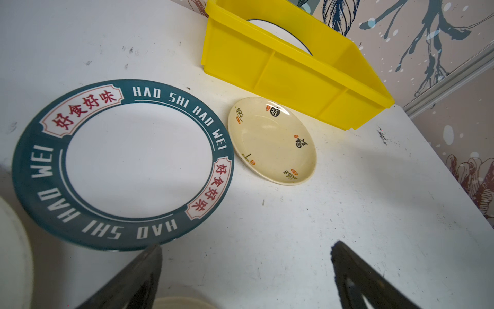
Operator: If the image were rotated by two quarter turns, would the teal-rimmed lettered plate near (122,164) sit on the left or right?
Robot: Right.
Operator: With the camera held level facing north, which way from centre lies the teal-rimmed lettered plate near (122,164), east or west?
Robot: West.
